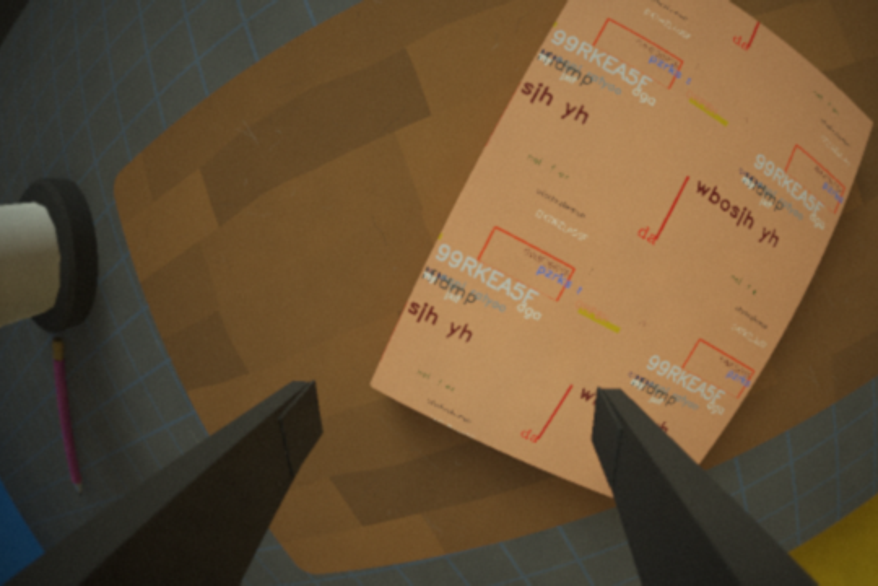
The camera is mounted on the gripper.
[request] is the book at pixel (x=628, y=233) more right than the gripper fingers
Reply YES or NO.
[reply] YES.
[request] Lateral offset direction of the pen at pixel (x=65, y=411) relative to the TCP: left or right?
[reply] Left.
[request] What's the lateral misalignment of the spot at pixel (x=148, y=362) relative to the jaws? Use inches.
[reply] Left: 6.7 in.
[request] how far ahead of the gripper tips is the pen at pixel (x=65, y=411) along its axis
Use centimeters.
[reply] 6.0 cm.
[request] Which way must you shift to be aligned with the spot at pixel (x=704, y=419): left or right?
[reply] Right.
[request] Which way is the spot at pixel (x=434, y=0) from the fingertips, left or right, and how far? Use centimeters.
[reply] Left: 1.1 cm.
